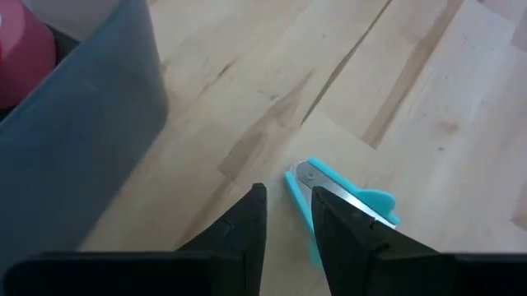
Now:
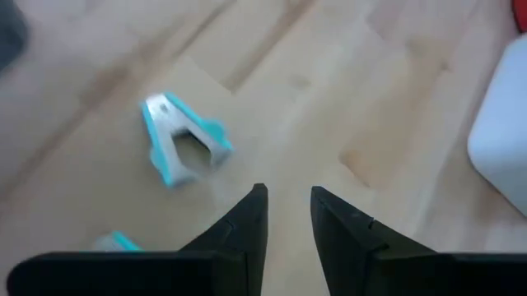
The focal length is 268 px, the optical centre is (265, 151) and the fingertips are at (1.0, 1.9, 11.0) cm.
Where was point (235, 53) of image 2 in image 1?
[370, 103]
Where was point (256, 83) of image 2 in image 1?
[398, 134]
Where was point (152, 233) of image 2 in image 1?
out of view
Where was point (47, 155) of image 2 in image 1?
[199, 227]
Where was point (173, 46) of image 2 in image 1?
[305, 103]
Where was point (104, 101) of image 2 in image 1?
[243, 170]
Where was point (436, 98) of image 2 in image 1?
out of view
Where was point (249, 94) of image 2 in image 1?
[392, 148]
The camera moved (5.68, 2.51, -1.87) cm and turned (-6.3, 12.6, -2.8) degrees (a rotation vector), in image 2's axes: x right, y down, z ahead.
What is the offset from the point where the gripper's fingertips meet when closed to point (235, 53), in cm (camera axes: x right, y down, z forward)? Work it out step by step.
In image 1: (370, 103)
Lens distortion: small
Corrected for the turn = (370, 103) rotated by (6.3, -12.6, 2.8) degrees = (311, 79)
Parallax in x = 311 - 235 = 76 px
Pixels from centre = 311 - 265 = 46 px
Depth = (focal length · move right - pixels from centre · move ahead) / parallax = (268 · 5.68 - 46 · (-1.87)) / 76 = (1522.24 - (-86.02)) / 76 = 1608.26 / 76 = 21.2 cm
Right of the camera = (x - centre x) · depth / focal length = (235 - 265) · 21.2 / 268 = -2.4 cm
Down from the camera = (y - centre y) · depth / focal length = (53 - 151) · 21.2 / 268 = -7.8 cm
Offset = (right, down, depth) - fingertips = (-2.4, -7.8, 21.2) - (1.0, 1.9, 11.0) = (-3.4, -9.7, 10.2) cm
Between the fingers? no
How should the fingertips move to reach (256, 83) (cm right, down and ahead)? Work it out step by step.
In image 1: (398, 134)
Lens distortion: small
Corrected for the turn = (398, 134) rotated by (6.3, -12.6, 2.8) degrees = (333, 111)
Parallax in x = 333 - 256 = 77 px
Pixels from centre = 333 - 265 = 68 px
Depth = (focal length · move right - pixels from centre · move ahead) / parallax = (268 · 5.68 - 68 · (-1.87)) / 77 = (1522.24 - (-127.16)) / 77 = 1649.4 / 77 = 21.4 cm
Right of the camera = (x - centre x) · depth / focal length = (256 - 265) · 21.4 / 268 = -0.7 cm
Down from the camera = (y - centre y) · depth / focal length = (83 - 151) · 21.4 / 268 = -5.4 cm
Offset = (right, down, depth) - fingertips = (-0.7, -5.4, 21.4) - (1.0, 1.9, 11.0) = (-1.7, -7.3, 10.4) cm
Between the fingers? no
